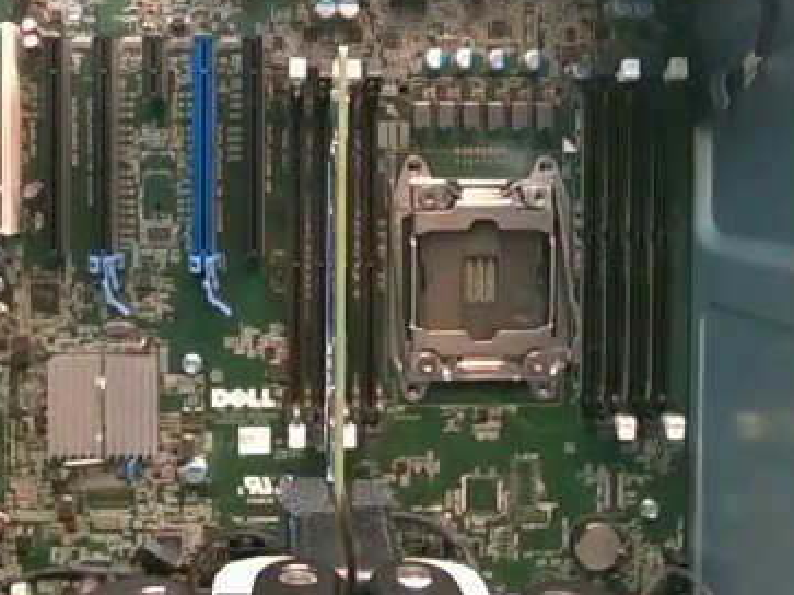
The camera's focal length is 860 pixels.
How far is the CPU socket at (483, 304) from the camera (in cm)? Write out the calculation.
True size ≈ 8.4 cm
Endpoints: (483, 180), (483, 381)
Apparent size = 381 - 180 = 201 px
Depth = focal length × true size / apparent size = 860 × 8.4 / 201 = 35.9 cm
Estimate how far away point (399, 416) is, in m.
0.36
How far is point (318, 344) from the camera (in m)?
0.36
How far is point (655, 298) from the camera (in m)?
0.37
